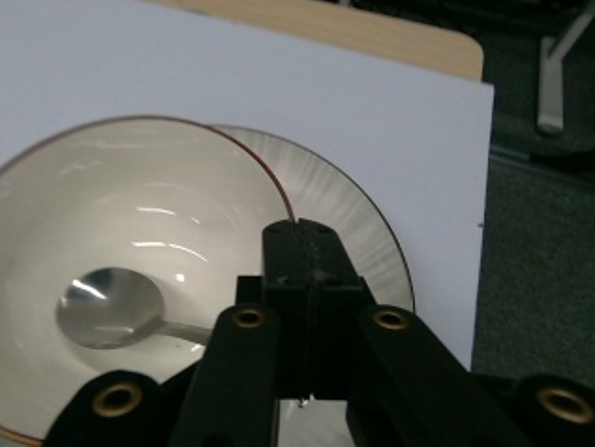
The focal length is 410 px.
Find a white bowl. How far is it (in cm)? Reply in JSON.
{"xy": [139, 196], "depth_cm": 17.1}
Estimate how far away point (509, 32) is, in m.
1.493
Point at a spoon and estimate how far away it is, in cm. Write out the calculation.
Location: (109, 310)
Edge pixels: (131, 270), (133, 341)
Apparent span = √((133 - 131)² + (341 - 270)²) = 71 px
Real span ≈ 2.9 cm
Depth = focal length · real span / apparent span = 410 · 2.9 / 71 = 16.7 cm
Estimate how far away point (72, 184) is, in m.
0.158
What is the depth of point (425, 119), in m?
0.269
